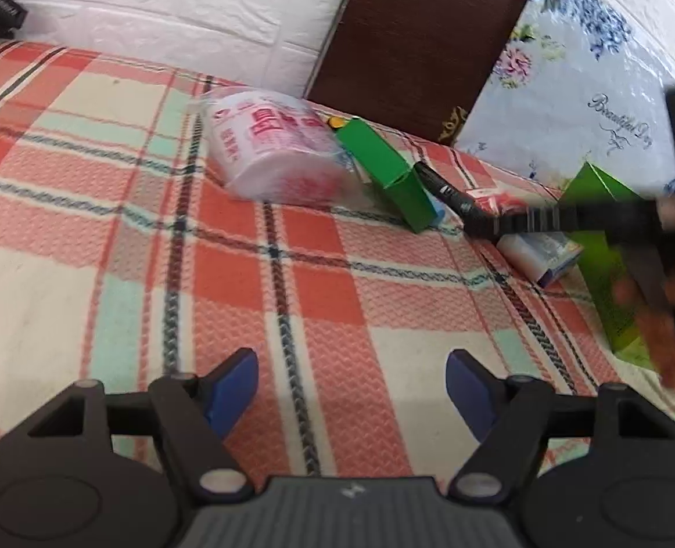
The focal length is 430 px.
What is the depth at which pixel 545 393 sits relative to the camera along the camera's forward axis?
91mm

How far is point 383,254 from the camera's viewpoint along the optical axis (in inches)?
9.88

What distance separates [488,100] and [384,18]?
149 millimetres

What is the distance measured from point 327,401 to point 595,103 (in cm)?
50.4

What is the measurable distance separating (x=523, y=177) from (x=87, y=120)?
0.460m

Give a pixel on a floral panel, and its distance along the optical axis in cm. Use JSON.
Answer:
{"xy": [577, 103], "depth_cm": 44.1}

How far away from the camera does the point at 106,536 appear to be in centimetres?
4.6

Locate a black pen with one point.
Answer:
(440, 187)

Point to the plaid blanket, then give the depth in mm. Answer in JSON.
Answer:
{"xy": [71, 230], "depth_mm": 170}

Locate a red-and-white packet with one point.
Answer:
(495, 198)

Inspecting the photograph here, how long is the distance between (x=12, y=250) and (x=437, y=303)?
21.5 cm

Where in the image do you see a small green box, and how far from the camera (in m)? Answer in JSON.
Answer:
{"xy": [385, 172], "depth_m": 0.236}

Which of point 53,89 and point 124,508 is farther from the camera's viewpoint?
point 53,89

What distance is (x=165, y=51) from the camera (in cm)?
35.7

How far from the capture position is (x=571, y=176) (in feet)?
1.726

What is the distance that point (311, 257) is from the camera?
8.90 inches

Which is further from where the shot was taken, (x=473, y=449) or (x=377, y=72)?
(x=377, y=72)

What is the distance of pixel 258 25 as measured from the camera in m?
0.359

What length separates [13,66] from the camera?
0.243 m

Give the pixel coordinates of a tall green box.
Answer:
(606,253)

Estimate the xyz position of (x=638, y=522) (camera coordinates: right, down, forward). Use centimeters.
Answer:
(4.3, 3.7, 4.4)

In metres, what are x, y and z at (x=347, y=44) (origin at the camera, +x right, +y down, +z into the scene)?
(0.008, -0.218, 0.373)

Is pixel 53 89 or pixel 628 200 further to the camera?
pixel 53 89
